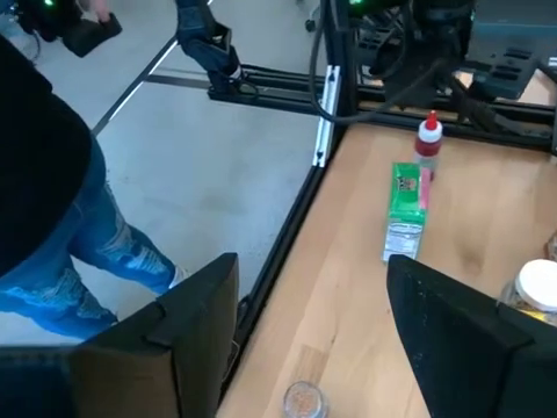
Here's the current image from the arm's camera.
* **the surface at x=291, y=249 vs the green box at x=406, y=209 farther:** the surface at x=291, y=249
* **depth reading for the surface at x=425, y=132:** 0.47m
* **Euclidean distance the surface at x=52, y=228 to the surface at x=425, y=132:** 0.63m
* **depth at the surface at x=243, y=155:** 1.83m
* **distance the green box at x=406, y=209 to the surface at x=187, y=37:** 0.48m
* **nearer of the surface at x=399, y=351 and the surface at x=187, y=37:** the surface at x=399, y=351
